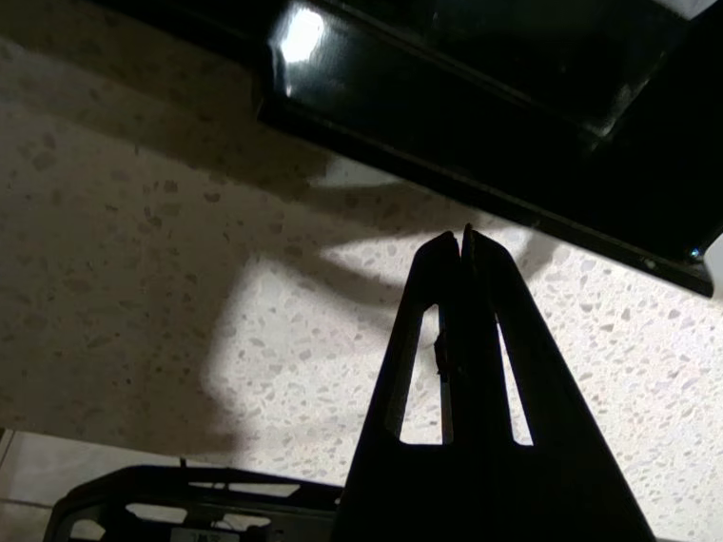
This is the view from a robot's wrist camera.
The image puts the spot at 130,183 at a depth of 14.2 cm.
The estimated depth of the spot at 120,197 from the camera is 14.4 cm.
The range from the camera to the spot at 217,71 is 12.8 cm.
